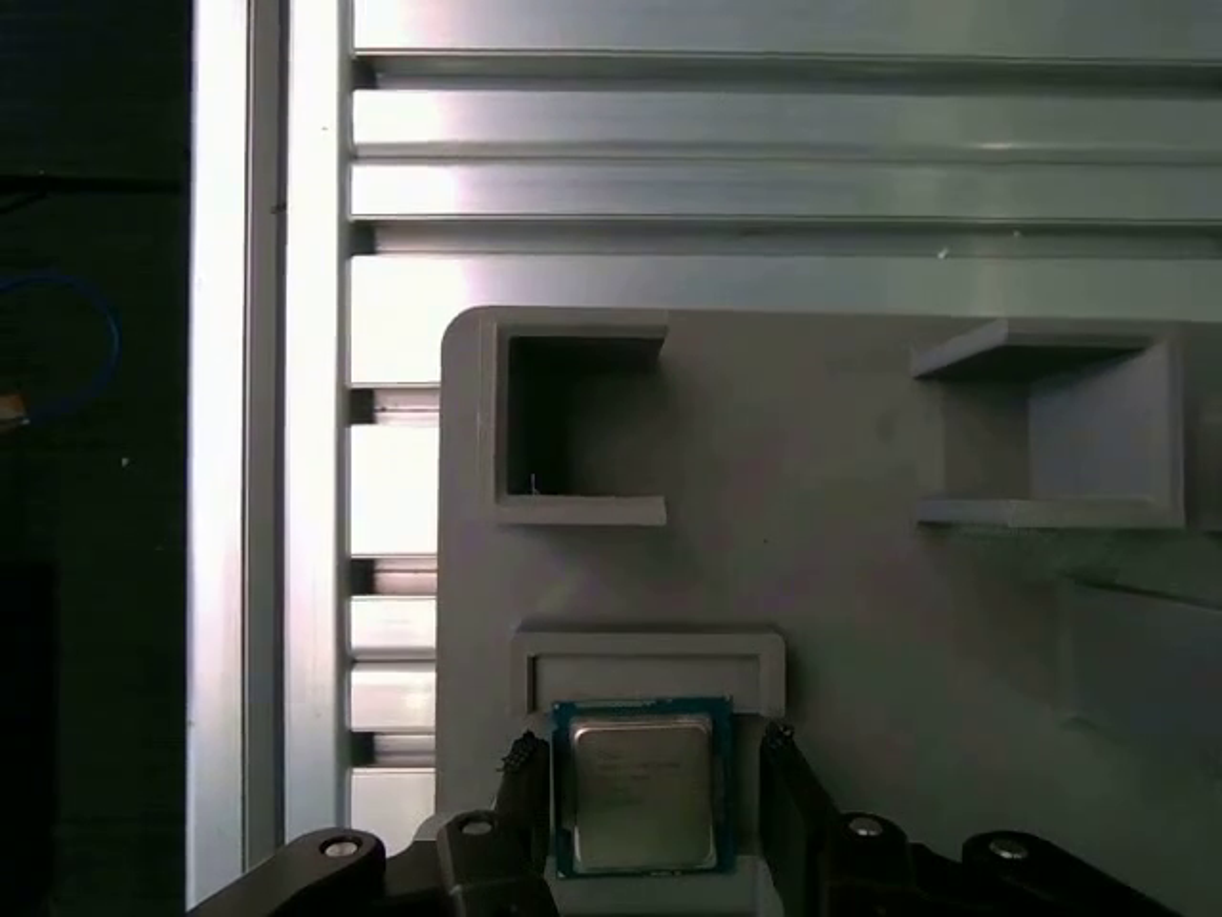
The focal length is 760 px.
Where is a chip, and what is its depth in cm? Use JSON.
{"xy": [642, 801], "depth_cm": 15.5}
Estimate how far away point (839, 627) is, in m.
0.172
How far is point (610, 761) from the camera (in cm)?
15.5
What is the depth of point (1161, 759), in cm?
17.3
